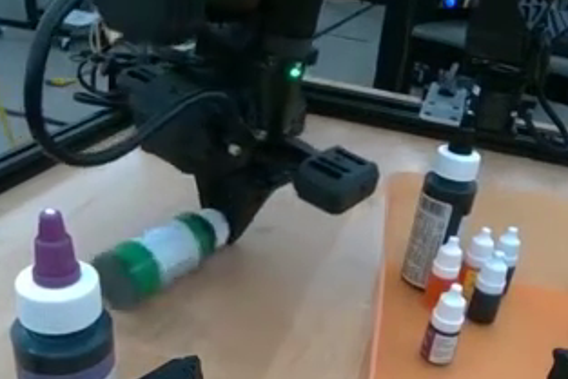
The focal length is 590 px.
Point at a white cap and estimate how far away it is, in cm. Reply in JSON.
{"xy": [454, 165], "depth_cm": 36.0}
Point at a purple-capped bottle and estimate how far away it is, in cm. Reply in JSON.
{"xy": [60, 330], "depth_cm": 20.2}
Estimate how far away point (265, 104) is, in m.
0.341
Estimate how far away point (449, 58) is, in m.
0.996
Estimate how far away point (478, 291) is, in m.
0.367
